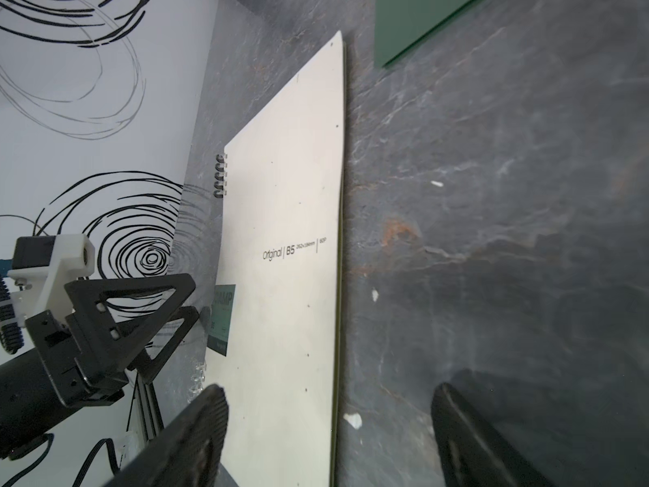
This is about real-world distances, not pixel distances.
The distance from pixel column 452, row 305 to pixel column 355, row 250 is 5.5 cm.
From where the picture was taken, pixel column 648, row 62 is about 6.8 cm away.
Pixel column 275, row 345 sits 17.7 cm from the camera.
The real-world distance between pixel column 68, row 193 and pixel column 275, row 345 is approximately 50.4 cm.
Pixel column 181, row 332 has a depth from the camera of 30.0 cm.
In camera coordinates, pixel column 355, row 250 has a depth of 14.0 cm.
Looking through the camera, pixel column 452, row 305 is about 9.8 cm away.
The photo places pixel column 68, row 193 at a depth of 46.1 cm.
